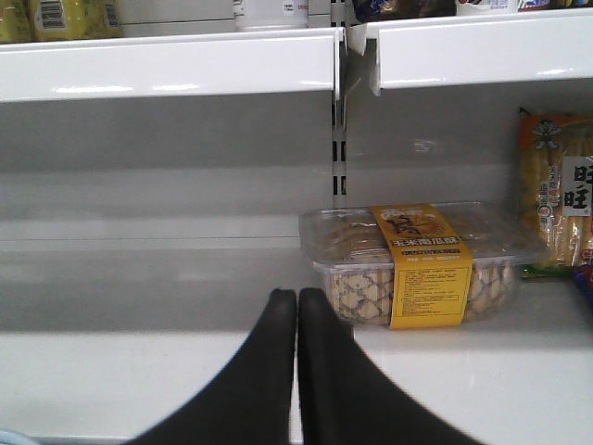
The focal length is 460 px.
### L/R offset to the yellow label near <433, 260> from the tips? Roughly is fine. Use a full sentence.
The horizontal offset in the image from the tool tip to the yellow label near <433, 260> is 13 cm right.

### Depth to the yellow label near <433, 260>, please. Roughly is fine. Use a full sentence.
Looking through the camera, the yellow label near <433, 260> is about 44 cm away.

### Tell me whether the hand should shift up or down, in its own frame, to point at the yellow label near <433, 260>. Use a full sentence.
To aim directly at the yellow label near <433, 260>, the end effector must shift, in its own frame, down.

